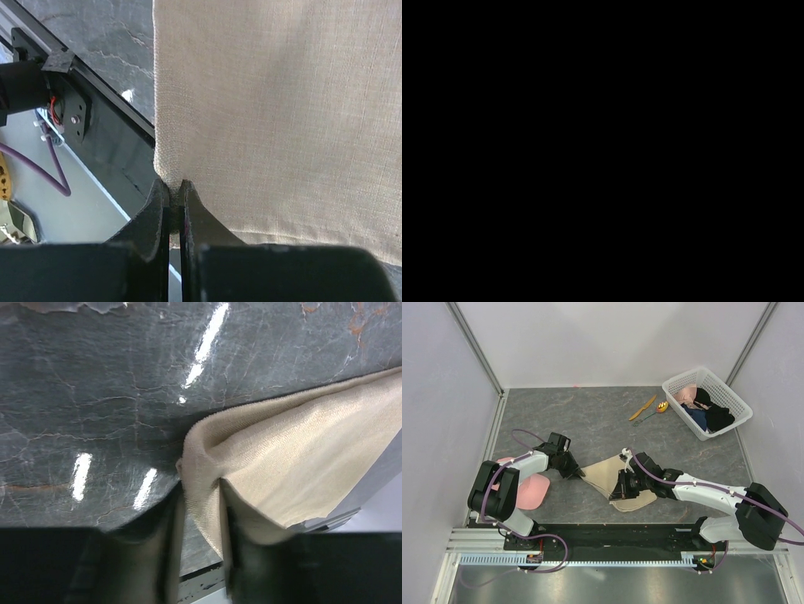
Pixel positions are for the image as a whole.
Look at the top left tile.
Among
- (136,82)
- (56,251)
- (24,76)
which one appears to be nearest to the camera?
(56,251)

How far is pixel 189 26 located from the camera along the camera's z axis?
181 millimetres

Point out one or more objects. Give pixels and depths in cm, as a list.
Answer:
- napkin [283, 97]: 18.7 cm

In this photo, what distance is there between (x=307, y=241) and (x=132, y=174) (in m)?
0.200

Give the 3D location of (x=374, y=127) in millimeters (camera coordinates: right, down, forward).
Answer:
(91, -12, 165)

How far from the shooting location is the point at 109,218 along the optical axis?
40.7 cm

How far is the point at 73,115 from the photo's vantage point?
366 millimetres

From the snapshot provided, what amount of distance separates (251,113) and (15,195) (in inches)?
28.41

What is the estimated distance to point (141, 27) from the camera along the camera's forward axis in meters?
0.254

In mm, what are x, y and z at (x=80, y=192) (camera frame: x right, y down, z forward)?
(-183, 62, 446)

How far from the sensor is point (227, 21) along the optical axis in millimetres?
188

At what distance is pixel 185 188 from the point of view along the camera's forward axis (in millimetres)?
131

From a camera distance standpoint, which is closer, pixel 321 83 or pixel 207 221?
pixel 207 221

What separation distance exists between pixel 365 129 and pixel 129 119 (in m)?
0.219

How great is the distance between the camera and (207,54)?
0.613 feet

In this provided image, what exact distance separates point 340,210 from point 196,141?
101 millimetres

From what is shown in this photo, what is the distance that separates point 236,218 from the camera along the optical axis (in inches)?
8.11
